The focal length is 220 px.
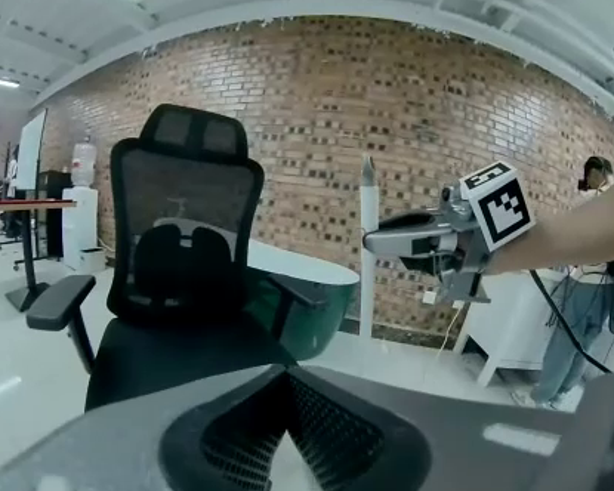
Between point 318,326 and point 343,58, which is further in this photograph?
point 343,58

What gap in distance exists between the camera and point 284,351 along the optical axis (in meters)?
0.58

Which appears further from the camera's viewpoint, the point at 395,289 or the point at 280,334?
the point at 395,289

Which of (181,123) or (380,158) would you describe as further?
(380,158)

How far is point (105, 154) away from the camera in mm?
1736

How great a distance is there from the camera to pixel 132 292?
53.7 centimetres

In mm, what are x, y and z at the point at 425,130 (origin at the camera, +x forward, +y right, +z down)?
(1355, 807, -772)

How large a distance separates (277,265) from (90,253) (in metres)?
1.94

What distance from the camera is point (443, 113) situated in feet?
4.32

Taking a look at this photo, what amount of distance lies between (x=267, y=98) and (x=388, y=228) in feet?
5.33

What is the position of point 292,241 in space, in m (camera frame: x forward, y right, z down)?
(1.587, -0.104, -0.028)

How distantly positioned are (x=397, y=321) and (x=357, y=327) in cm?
29.6

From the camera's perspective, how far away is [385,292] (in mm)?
1531

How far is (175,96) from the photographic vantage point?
155.7cm

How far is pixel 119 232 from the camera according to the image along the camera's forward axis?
0.52m

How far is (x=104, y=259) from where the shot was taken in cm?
173.9

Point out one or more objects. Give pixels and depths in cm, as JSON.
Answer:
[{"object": "pole", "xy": [369, 209], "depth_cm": 28.0}]

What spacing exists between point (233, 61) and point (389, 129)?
133.4 centimetres
